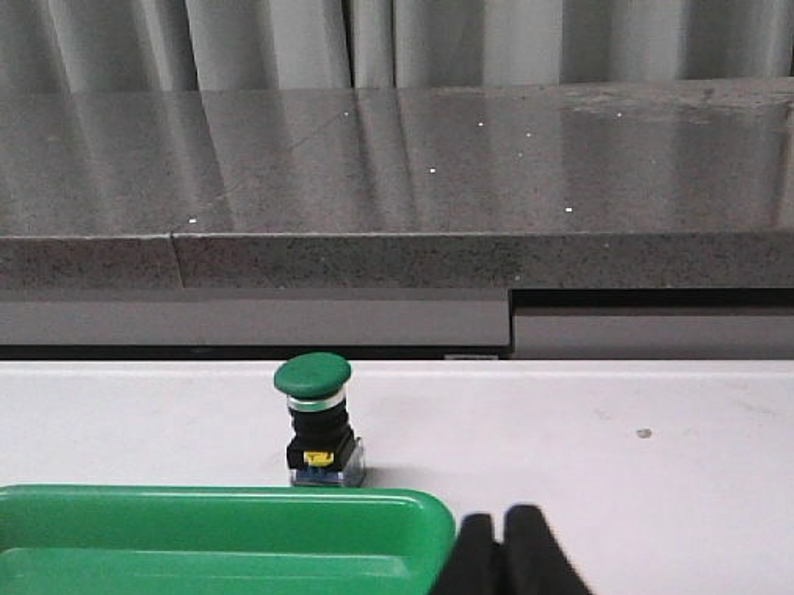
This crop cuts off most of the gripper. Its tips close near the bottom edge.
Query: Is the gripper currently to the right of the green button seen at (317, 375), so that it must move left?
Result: yes
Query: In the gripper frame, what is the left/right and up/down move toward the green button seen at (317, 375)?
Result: It's 91 millimeters left and 71 millimeters down.
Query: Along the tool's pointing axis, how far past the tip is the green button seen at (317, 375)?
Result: Looks like 260 millimeters.
